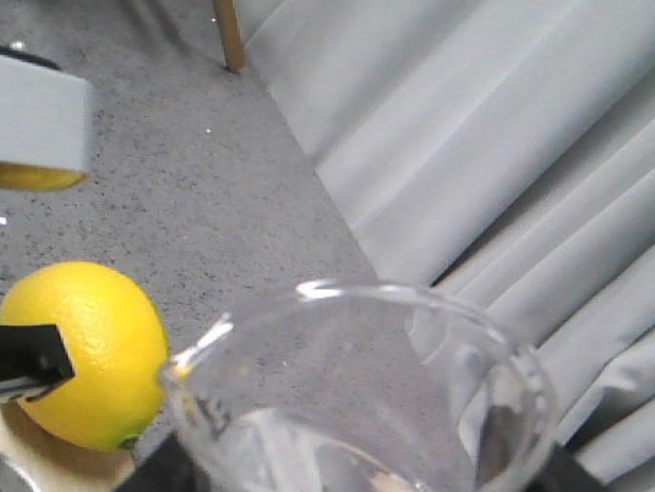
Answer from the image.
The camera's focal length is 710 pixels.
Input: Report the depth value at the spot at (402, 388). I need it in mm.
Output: 118 mm
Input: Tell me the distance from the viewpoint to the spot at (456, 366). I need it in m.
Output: 0.112 m
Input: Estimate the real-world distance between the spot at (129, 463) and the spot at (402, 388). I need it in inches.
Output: 9.9 in
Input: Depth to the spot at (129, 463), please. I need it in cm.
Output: 33.4 cm
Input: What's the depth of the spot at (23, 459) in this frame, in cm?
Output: 30.1 cm
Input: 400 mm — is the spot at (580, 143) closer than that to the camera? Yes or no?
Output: No
